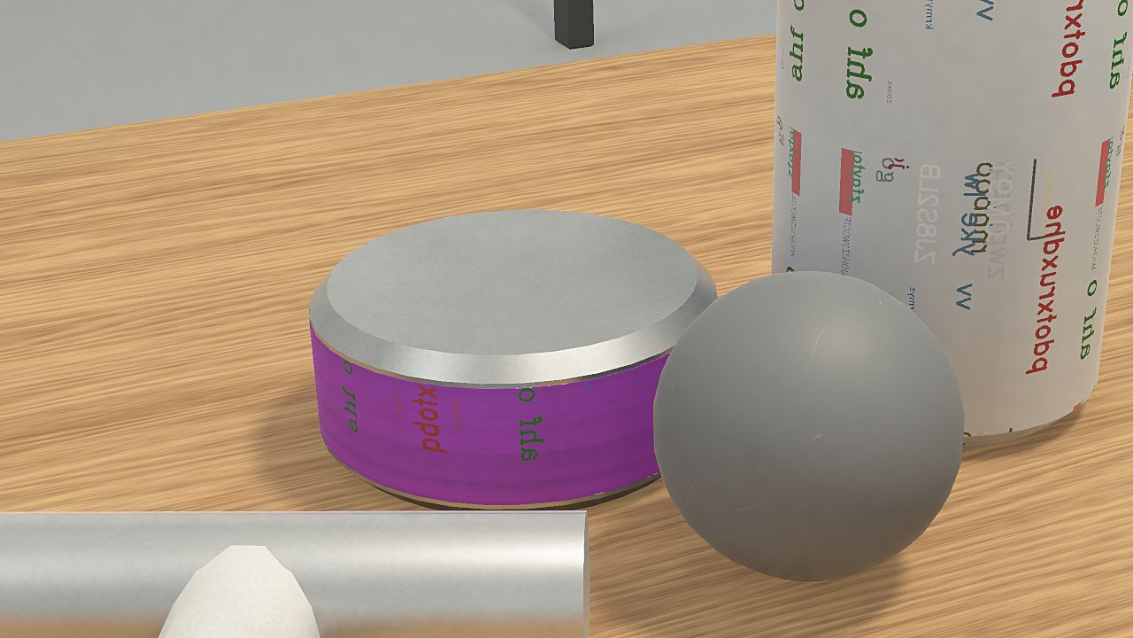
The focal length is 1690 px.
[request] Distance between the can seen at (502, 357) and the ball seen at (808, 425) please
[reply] The distance is about 6.6 centimetres.
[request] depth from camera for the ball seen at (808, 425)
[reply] I'd estimate 27.5 centimetres.
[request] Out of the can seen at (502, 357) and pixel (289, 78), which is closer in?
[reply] the can seen at (502, 357)
